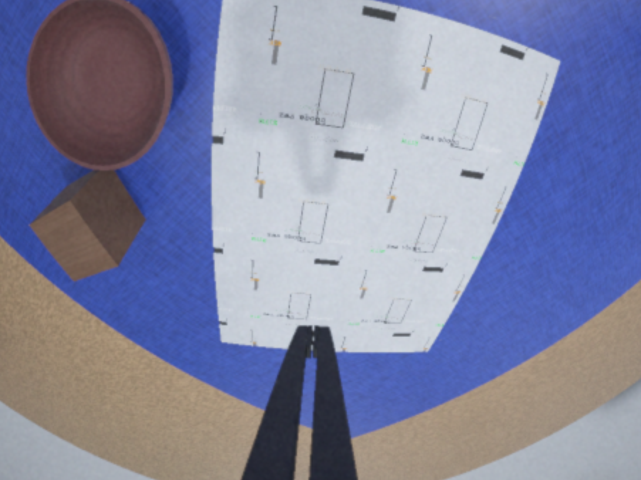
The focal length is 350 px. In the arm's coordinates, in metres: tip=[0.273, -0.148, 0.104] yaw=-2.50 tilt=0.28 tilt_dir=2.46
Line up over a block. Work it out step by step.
Block: at (90, 225)
Going straight down, the gripper lands at: (311, 223)
Offset right in the picture ≈ -0.130 m
Offset up in the picture ≈ 0.036 m
Picture right, in the arm's axes = (cos(yaw), sin(yaw)) = (cos(-2.50), sin(-2.50)) = (-0.801, -0.598)
Picture up, in the arm's axes = (-sin(yaw), cos(yaw)) = (0.598, -0.801)
Move = offset right × picture right + offset up × picture up = -0.130 × (-0.801, -0.598) + 0.036 × (0.598, -0.801) = (0.126, 0.049) m
New position = tip + move = (0.273, -0.148) + (0.126, 0.049) = (0.399, -0.099) m
Distance to move = √(0.126² + 0.049²) = 0.135 m
Lined up before moving (within 0.02 m)? 0.135 ≥ 0.02, so no
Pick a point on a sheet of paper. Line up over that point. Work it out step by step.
Sheet of paper: at (358, 164)
Going straight down, the gripper lands at: (311, 223)
Offset right in the picture ≈ 0.032 m
Offset up in the picture ≈ 0.044 m
Picture right, in the arm's axes = (cos(yaw), sin(yaw)) = (cos(-2.50), sin(-2.50)) = (-0.801, -0.598)
Picture up, in the arm's axes = (-sin(yaw), cos(yaw)) = (0.598, -0.801)
Move = offset right × picture right + offset up × picture up = 0.032 × (-0.801, -0.598) + 0.044 × (0.598, -0.801) = (0.001, -0.054) m
New position = tip + move = (0.273, -0.148) + (0.001, -0.054) = (0.274, -0.202) m
Distance to move = √(0.001² + (-0.054)²) = 0.054 m
Lined up before moving (within 0.02 m)? 0.054 ≥ 0.02, so no
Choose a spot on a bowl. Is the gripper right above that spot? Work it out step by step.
Bowl: at (100, 81)
Going straight down, the gripper lands at: (311, 223)
Offset right in the picture ≈ -0.127 m
Offset up in the picture ≈ 0.110 m
Picture right, in the arm's axes = (cos(yaw), sin(yaw)) = (cos(-2.50), sin(-2.50)) = (-0.801, -0.598)
Picture up, in the arm's axes = (-sin(yaw), cos(yaw)) = (0.598, -0.801)
Move = offset right × picture right + offset up × picture up = -0.127 × (-0.801, -0.598) + 0.110 × (0.598, -0.801) = (0.168, -0.012) m
New position = tip + move = (0.273, -0.148) + (0.168, -0.012) = (0.441, -0.160) m
Distance to move = √(0.168² + (-0.012)²) = 0.168 m
Lined up (within 0.02 m)? 0.168 ≥ 0.02, so no
